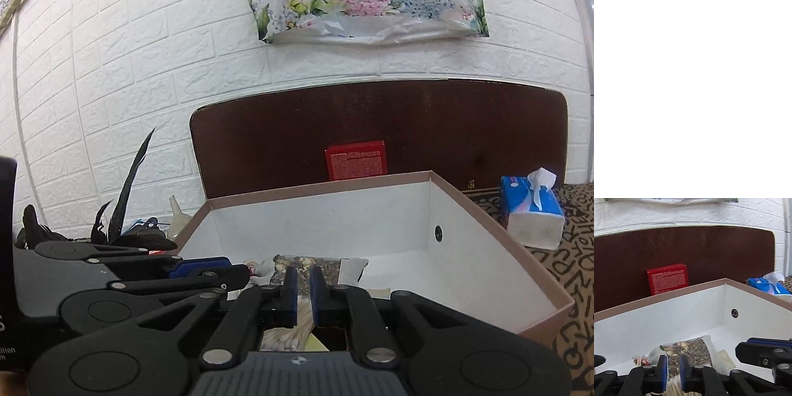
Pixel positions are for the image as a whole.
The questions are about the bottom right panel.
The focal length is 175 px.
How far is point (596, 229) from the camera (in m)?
0.333
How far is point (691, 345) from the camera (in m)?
0.244
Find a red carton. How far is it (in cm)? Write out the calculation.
Pixel: (668, 280)
Endpoints: (648, 283), (688, 275)
Apparent size = sqrt((688 - 648)^2 + (283 - 275)^2) = 41 px
Real size ≈ 9.5 cm
Distance = focal length * real size / apparent size = 175 * 9.5 / 41 = 40.5 cm
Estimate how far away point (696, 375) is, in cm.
9.9
